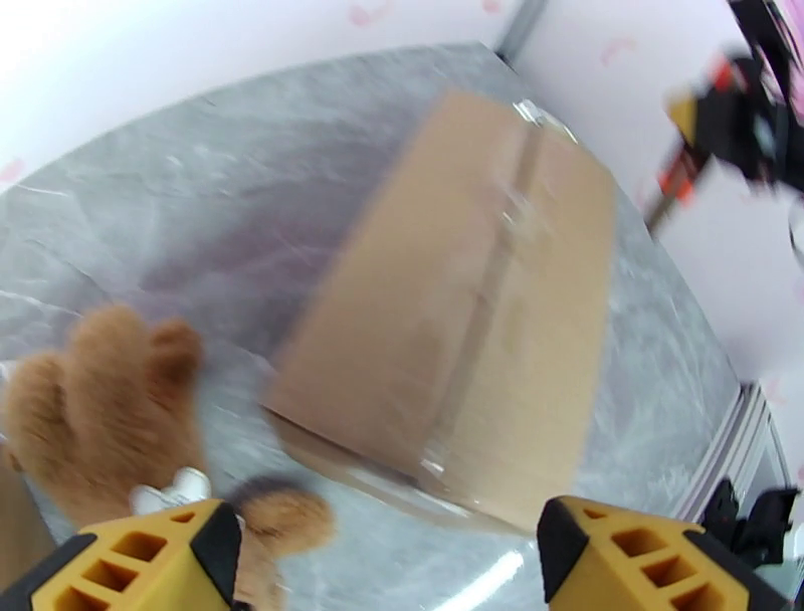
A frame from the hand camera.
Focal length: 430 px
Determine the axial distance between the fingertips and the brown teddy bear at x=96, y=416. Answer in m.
0.064 m forward.
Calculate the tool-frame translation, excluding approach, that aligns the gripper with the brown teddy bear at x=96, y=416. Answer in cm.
It's 14.6 cm to the left and 3.4 cm down in the gripper's frame.
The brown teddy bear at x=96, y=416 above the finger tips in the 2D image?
Yes.
